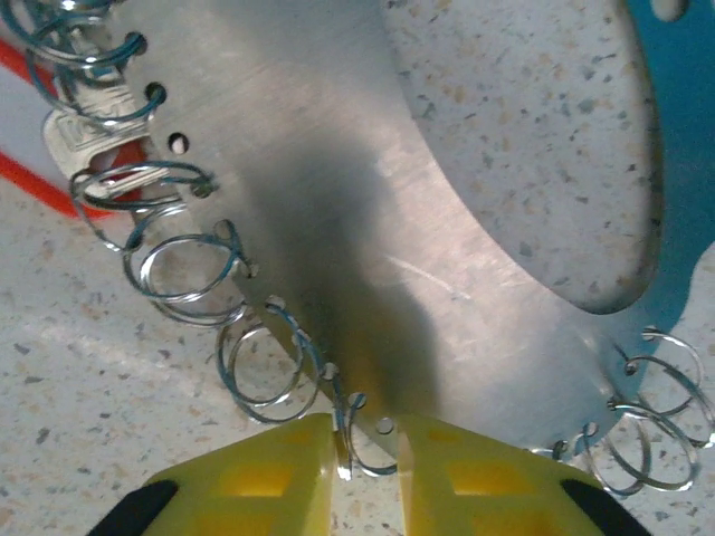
In this picture, how far from the camera is the spot at (487,98) in cm? 9.6
Range to the spot at (35,221) in cm? 9.2
Estimate the distance that separates the spot at (487,98) and the spot at (402,229). Report lengths in cm. 3.4
20cm — is the spot at (12,326) closer than that to the camera? Yes
Estimate the real-world distance between the spot at (12,326) and the spot at (594,419). Report lengths in cm. 14.0
